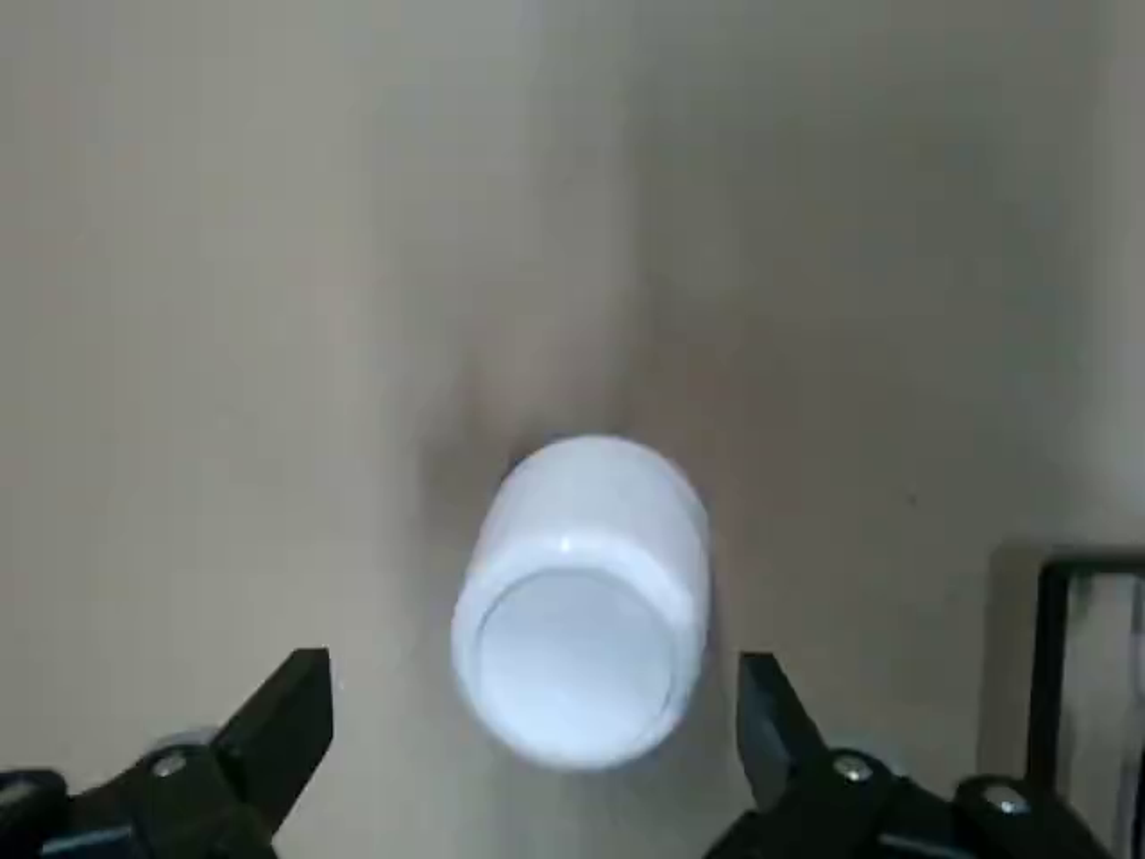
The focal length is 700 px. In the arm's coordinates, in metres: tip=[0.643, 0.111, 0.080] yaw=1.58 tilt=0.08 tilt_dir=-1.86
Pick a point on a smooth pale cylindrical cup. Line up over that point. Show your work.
Smooth pale cylindrical cup: pixel (585, 595)
Spot straight below the gripper: (538, 664)
Gap right in the picture ≈ 0.011 m
Gap up in the picture ≈ 0.019 m
Picture right, in the arm's axes = (cos(yaw), sin(yaw)) = (cos(1.58), sin(1.58)) = (-0.009, 1.000)
Picture up, in the arm's axes = (-sin(yaw), cos(yaw)) = (-1.000, -0.009)
Move = gap right * picture right + gap up * picture up = 0.011 * (-0.009, 1.000) + 0.019 * (-1.000, -0.009) = (-0.019, 0.011) m
New position = tip + move = (0.643, 0.111) + (-0.019, 0.011) = (0.624, 0.122) m
Length of the move = sqrt((-0.019)^2 + 0.011^2) = 0.022 m
Lined up to begin with (within 0.02 m)? 0.022 >= 0.02, so no
